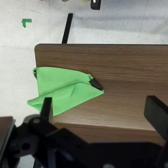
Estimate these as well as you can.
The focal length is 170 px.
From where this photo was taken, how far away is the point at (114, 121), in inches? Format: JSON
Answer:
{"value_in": 23.5}
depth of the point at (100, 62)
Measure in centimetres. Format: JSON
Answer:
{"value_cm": 52.3}
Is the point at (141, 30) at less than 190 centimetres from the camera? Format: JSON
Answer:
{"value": true}
